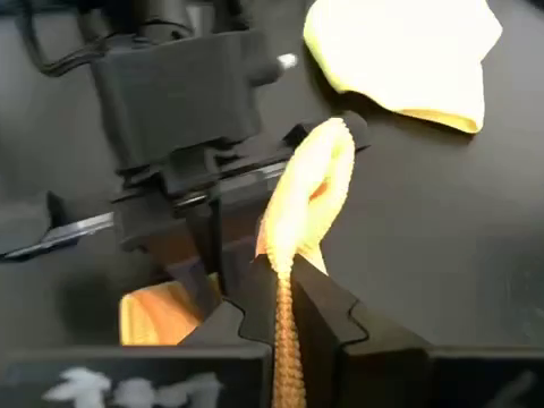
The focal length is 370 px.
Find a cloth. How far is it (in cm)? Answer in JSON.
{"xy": [400, 50], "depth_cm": 32.7}
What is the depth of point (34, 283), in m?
0.206
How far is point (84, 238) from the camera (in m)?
0.225
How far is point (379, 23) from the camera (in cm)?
33.4
